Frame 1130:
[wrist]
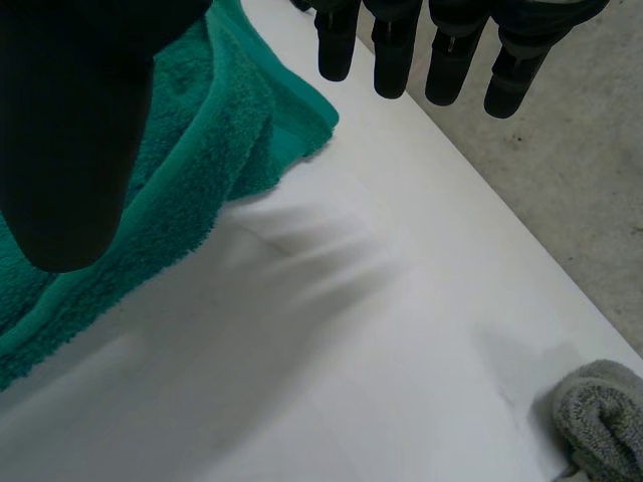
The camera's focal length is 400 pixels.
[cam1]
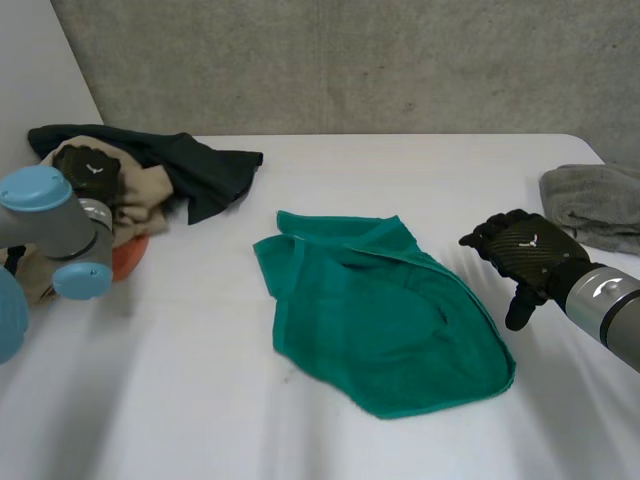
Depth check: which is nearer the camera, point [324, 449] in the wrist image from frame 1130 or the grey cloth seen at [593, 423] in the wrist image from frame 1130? Going with point [324, 449] in the wrist image from frame 1130.
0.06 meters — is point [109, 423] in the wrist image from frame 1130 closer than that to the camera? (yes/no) no
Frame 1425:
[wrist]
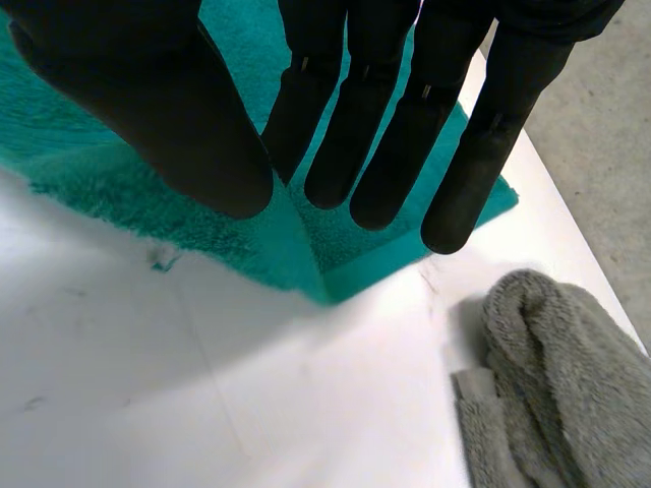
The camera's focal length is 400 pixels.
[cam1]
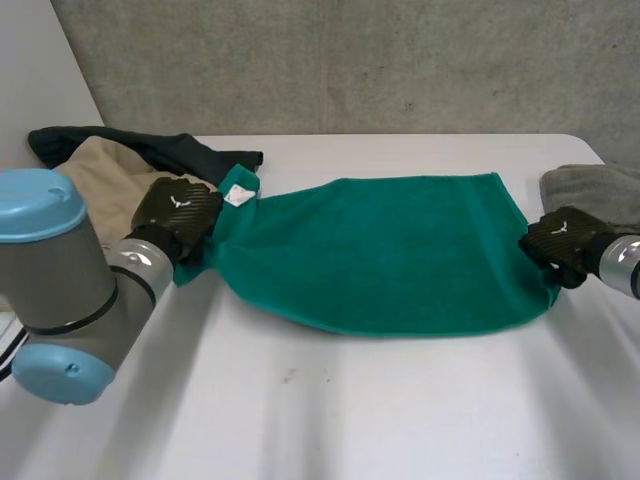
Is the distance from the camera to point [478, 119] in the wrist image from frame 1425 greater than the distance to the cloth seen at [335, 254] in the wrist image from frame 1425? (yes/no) no
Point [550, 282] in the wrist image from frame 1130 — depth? It's 0.515 meters away.
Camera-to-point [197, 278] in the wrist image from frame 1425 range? About 0.161 meters from the camera.
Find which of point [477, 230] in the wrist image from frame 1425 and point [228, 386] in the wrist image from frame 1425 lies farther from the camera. Looks like point [477, 230] in the wrist image from frame 1425.
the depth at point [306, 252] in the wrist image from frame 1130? Roughly 0.261 meters.
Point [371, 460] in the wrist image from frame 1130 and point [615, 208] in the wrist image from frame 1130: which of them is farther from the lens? That would be point [615, 208] in the wrist image from frame 1130.
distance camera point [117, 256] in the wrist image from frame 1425 Close to 0.145 meters.
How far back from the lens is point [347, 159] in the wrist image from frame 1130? 0.379 meters, roughly.
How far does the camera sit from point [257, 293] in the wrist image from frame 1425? It's 0.176 meters away.
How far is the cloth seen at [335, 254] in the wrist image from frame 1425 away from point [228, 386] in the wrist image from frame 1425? Around 0.090 meters.
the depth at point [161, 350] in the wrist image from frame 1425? Depth: 0.142 meters.
